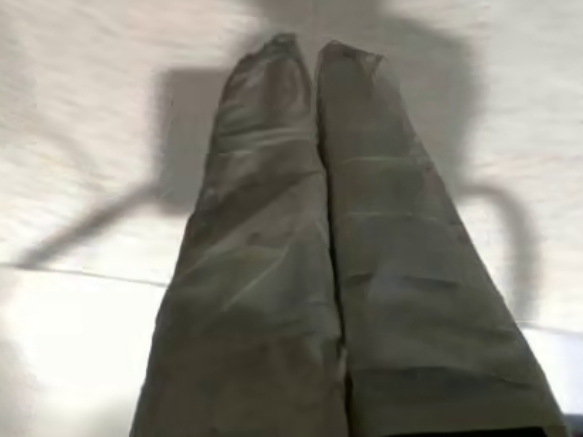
How far is the point at [117, 54] from where the picture was taken? Roughly is fine. The depth of the point at [117, 54] is 37 cm.
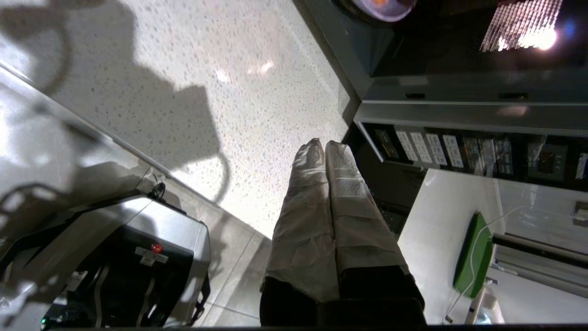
How far is the point at [147, 122] from where the picture was taken? Roughly is fine. The depth of the point at [147, 122] is 25 cm.
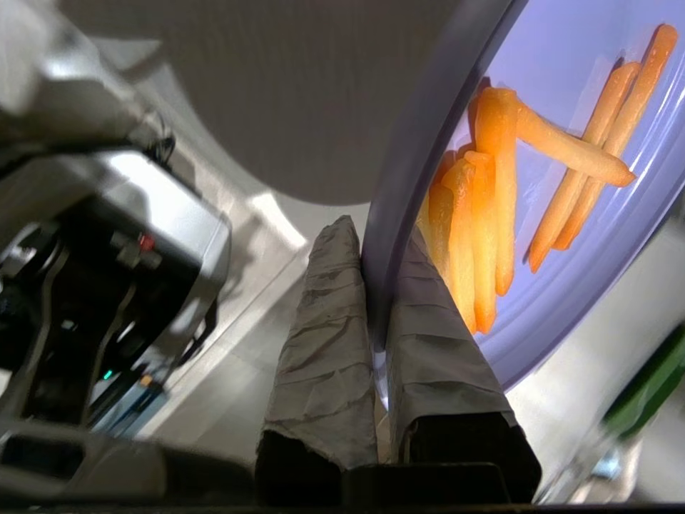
How far is the point at [36, 306] from where the picture was taken? Roughly is fine. The depth of the point at [36, 306] is 79 cm.
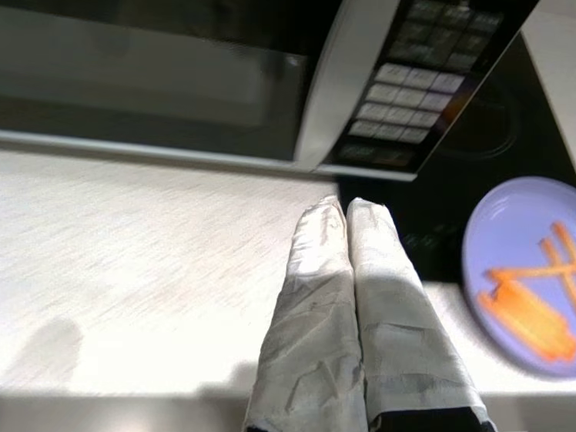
How far is the point at [334, 172] from where the picture was taken? Roughly is fine. The depth of the point at [334, 172] is 44 cm.
